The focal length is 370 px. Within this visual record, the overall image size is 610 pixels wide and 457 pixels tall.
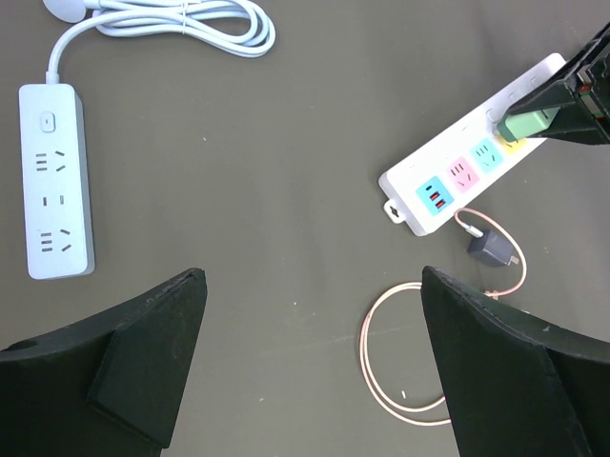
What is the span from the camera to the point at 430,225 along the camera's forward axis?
38.2 cm

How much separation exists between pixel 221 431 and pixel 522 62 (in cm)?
56.3

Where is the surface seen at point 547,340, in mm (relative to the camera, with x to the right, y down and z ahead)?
(49, 23, 76)

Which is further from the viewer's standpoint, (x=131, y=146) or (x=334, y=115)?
(x=334, y=115)

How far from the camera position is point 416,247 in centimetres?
40.5

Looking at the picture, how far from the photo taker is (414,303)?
0.39m

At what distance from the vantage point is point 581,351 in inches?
2.59

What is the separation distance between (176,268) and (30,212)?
5.01 inches

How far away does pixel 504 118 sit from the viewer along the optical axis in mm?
391

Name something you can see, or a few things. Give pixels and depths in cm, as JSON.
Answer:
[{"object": "strip", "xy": [458, 181], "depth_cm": 39.7}, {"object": "plug", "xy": [529, 124], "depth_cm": 36.9}, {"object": "small dark adapter", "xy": [493, 250], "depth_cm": 39.3}]

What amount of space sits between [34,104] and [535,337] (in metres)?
0.40

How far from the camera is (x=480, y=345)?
0.307 feet

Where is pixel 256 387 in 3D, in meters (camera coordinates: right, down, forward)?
(-0.049, 0.147, 0.345)

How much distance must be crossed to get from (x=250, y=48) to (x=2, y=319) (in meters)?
0.34

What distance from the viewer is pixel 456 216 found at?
41.5 centimetres

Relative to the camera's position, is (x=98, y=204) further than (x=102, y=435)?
Yes

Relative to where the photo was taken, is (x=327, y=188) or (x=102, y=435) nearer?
(x=102, y=435)

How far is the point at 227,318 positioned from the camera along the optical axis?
351 millimetres
